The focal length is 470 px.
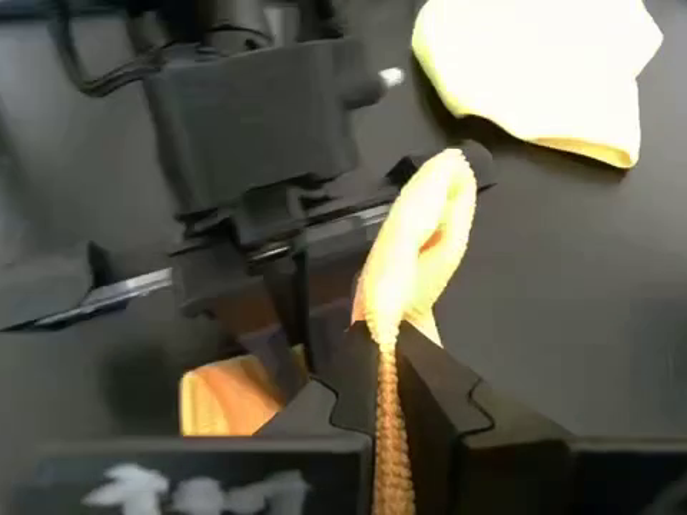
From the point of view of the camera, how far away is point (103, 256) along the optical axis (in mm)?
169

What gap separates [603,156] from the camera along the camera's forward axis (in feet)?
0.964

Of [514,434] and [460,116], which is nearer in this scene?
[514,434]

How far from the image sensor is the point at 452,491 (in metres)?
0.061

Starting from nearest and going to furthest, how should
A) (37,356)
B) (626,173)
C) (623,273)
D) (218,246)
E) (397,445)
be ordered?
(397,445), (218,246), (37,356), (623,273), (626,173)

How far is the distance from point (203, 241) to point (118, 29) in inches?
12.70

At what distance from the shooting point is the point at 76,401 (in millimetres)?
192

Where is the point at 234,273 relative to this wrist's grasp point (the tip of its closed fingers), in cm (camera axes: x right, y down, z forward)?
(-4.6, -1.3, 5.0)

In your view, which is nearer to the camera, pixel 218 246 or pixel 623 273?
pixel 218 246

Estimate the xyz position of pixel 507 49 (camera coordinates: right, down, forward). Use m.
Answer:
(0.117, -0.149, 0.334)

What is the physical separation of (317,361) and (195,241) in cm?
6.4

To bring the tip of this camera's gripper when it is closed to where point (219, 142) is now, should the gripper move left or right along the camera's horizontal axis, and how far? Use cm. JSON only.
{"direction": "left", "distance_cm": 4.0}

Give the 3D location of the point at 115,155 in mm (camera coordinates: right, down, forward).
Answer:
(-144, -64, 288)

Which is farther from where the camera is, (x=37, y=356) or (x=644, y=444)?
(x=37, y=356)

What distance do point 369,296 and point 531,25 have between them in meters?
0.318

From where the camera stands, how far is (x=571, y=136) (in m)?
0.293

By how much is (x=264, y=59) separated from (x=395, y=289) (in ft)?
0.216

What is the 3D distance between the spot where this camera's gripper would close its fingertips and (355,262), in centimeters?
6.7

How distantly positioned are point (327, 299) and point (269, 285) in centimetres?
2.3

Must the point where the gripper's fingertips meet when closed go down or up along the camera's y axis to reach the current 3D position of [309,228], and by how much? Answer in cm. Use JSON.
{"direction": "up", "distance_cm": 3.0}

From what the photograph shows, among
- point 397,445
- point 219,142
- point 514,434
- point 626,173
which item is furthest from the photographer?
point 626,173

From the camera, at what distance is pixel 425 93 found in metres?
0.341

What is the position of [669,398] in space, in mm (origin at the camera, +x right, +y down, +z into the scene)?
(142, 61, 203)

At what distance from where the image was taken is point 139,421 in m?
0.188

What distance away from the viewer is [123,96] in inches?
12.90

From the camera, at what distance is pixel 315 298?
6.87 inches

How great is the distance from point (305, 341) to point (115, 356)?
0.300 ft
